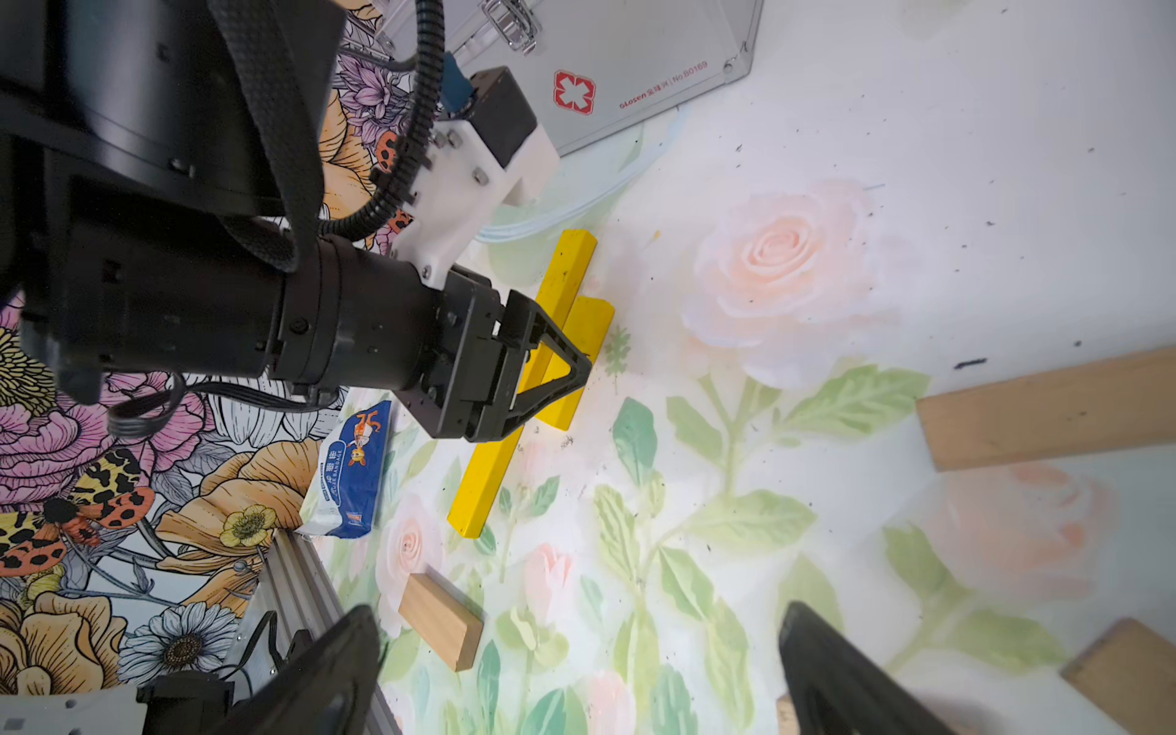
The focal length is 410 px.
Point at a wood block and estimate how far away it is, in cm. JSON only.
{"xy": [443, 621], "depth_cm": 30.2}
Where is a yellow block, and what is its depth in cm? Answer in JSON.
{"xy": [577, 243], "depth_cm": 32.8}
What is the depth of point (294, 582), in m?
0.514
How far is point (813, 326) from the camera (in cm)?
21.0
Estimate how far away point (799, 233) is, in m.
0.229
